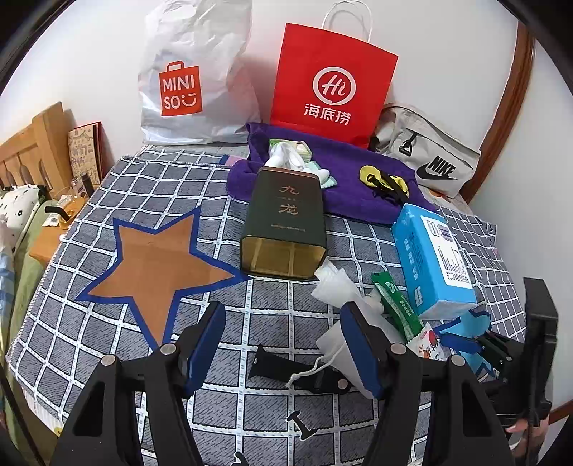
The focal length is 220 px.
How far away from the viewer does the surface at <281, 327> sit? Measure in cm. About 19.9 cm.
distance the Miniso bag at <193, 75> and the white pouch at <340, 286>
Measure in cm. About 37.4 cm.
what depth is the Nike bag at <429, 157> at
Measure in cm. About 40.6 cm.
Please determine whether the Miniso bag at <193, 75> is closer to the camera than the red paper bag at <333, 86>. Yep.
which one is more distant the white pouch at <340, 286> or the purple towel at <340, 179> The purple towel.
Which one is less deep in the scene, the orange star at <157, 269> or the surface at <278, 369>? The surface at <278, 369>.
